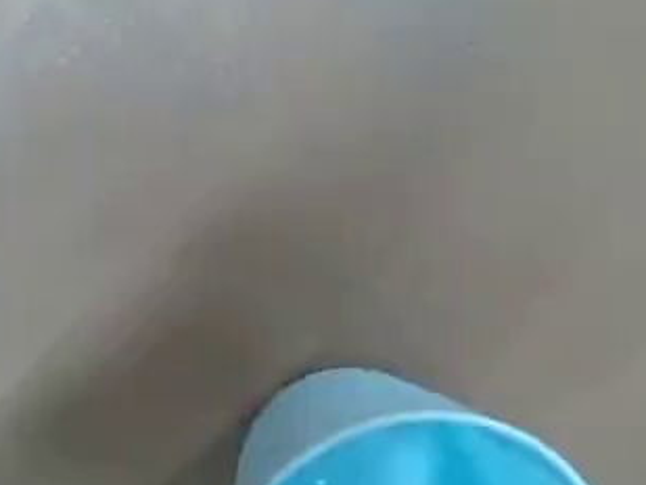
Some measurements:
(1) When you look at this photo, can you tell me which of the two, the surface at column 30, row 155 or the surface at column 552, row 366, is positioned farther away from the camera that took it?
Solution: The surface at column 552, row 366
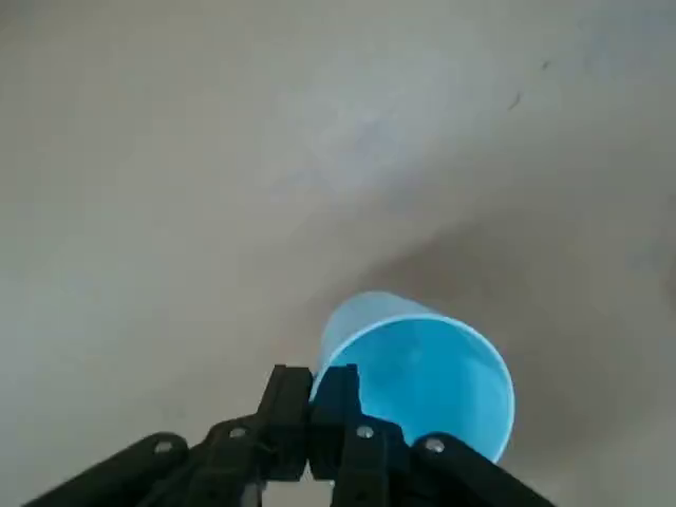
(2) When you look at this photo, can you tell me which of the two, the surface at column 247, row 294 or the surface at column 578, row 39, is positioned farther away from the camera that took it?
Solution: The surface at column 247, row 294
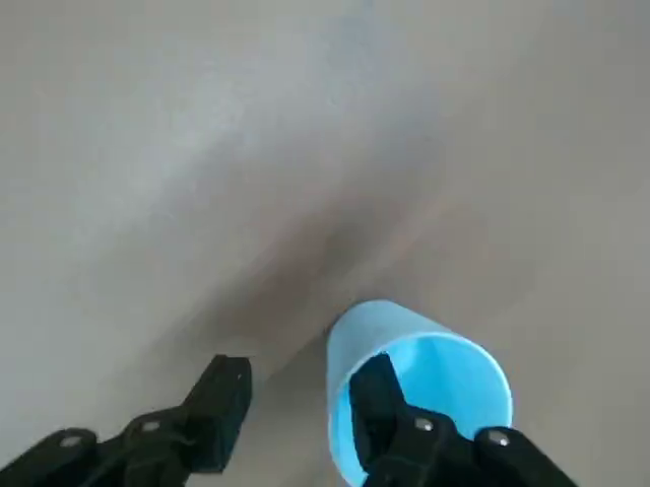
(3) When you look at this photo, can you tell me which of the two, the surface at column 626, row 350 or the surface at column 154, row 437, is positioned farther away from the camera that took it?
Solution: The surface at column 626, row 350
